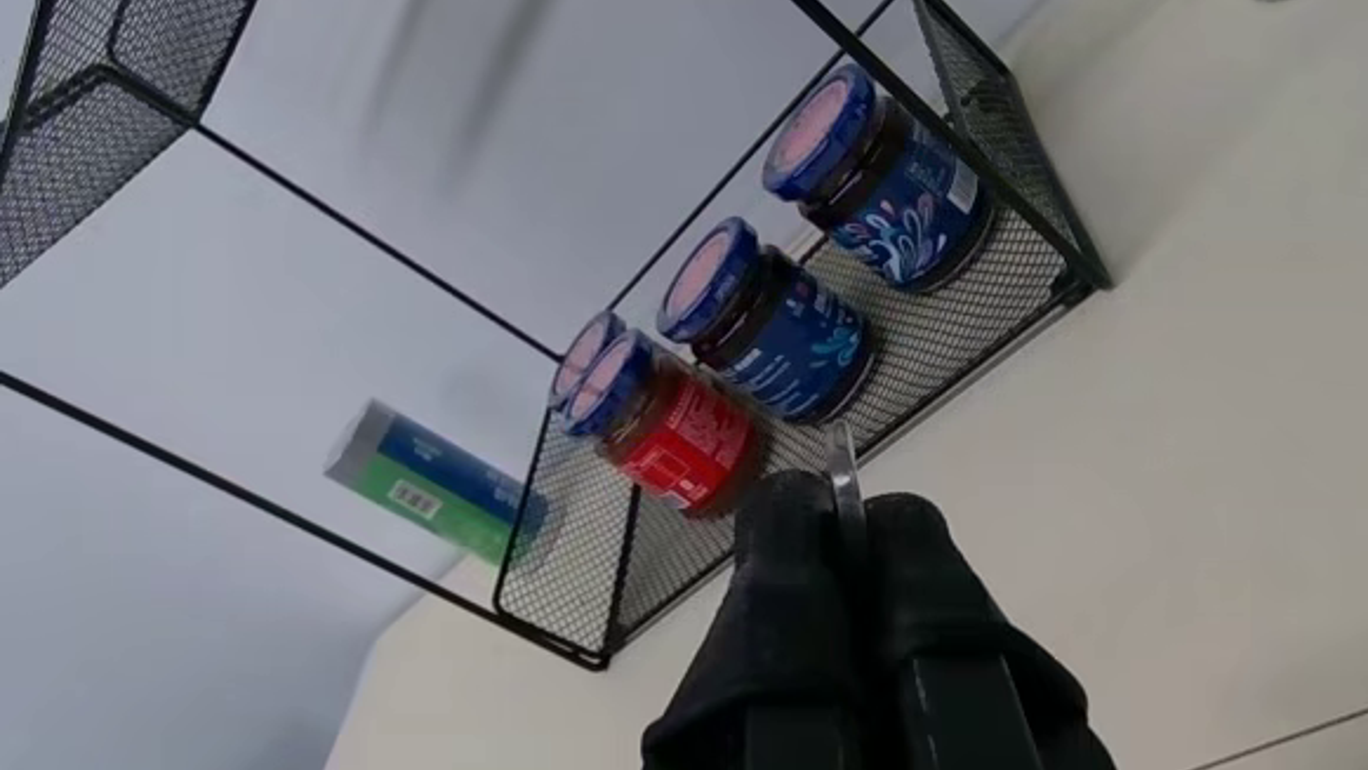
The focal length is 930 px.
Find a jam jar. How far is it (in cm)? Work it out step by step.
Location: (865, 170)
Opposite edges: (796, 113), (967, 264)
Size in the image = √((967 − 796)² + (264 − 113)²) = 228 px
True size ≈ 9.2 cm
Depth = focal length × true size ÷ size in the image = 930 × 9.2 ÷ 228 = 37.5 cm
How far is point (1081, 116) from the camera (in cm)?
36.6
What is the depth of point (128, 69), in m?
0.366
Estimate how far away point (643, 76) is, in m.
0.485
